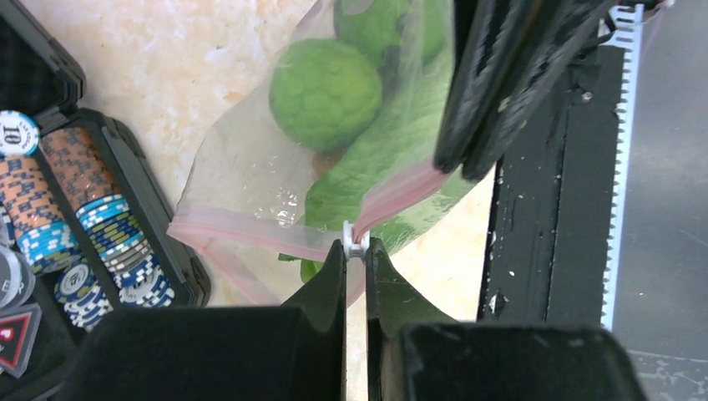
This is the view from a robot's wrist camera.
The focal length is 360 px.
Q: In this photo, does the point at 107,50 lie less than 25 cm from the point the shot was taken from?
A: Nope.
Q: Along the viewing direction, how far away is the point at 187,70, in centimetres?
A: About 37.5 cm.
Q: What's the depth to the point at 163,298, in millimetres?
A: About 306 mm.
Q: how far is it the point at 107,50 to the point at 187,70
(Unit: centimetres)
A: About 8.9 cm.
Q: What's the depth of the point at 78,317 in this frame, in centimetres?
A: About 30.6 cm.
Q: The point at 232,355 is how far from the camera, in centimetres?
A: About 3.2 cm.
